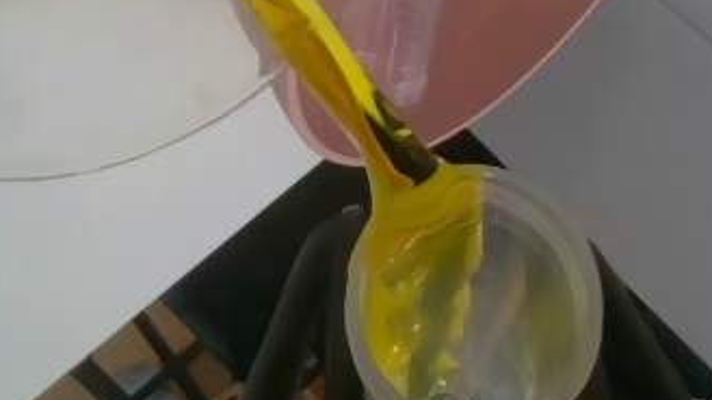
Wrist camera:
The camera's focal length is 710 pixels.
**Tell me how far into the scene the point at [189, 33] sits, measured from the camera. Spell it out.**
Twenty-four centimetres

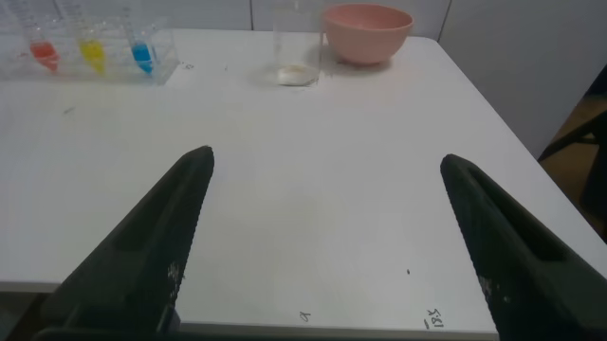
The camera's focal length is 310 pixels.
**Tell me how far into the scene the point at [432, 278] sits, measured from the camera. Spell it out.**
Twenty-four centimetres

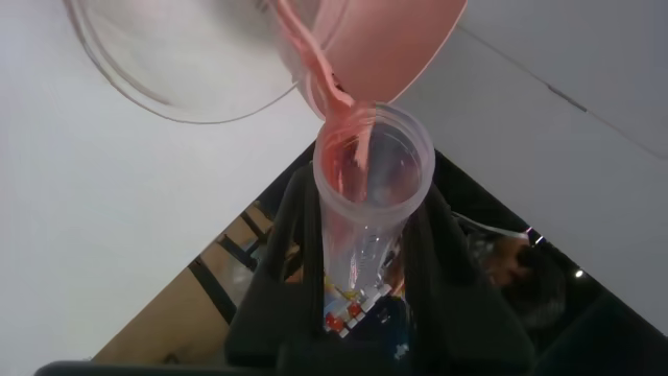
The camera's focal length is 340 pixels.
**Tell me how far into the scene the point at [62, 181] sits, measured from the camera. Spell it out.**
Twenty centimetres

